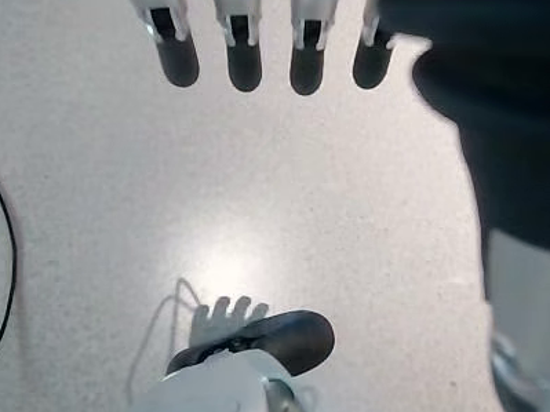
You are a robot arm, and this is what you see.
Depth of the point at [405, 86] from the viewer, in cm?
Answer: 66.7
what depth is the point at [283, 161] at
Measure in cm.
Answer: 60.5
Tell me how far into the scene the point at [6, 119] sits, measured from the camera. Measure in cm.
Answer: 59.1
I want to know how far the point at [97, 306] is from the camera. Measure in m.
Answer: 0.512
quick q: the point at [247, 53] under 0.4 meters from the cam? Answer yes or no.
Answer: yes
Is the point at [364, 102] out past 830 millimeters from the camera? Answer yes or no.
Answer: no
